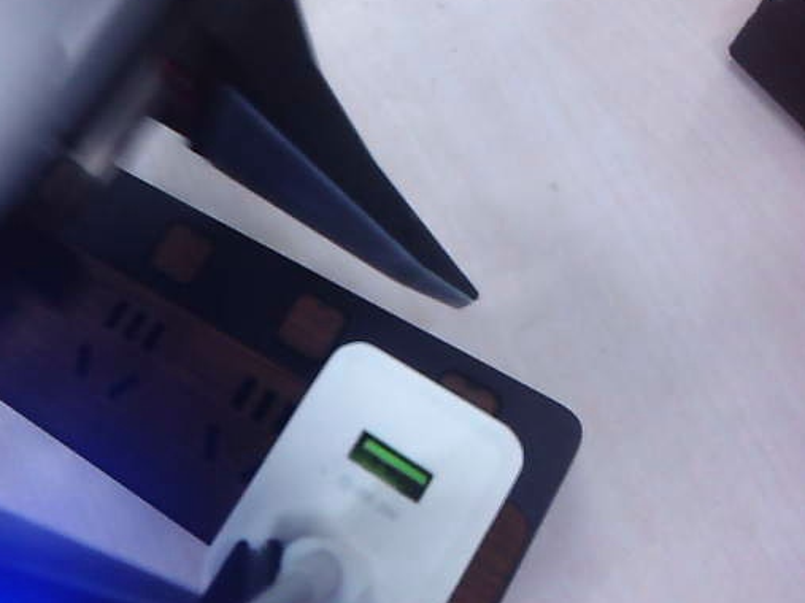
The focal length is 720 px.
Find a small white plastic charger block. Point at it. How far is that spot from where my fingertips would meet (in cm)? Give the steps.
Where the fingertips would meet: pixel (259, 559), depth ~ 9.6 cm
Small white plastic charger block: pixel (386, 470), depth ~ 10.8 cm
Forward = object depth - fingertip depth = 10.8 - 9.6 = 1.2 cm
Right of the fingertips ~ 1.8 cm
Down from the fingertips ~ -0.8 cm
Straight-line distance = sqrt(forward**2 + right**2 + down**2) = sqrt(1.2**2 + 1.8**2 + (-0.8)**2) = 2.3 cm
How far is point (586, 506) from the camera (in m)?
0.178
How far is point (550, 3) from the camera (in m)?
0.214
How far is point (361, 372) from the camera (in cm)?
11.4
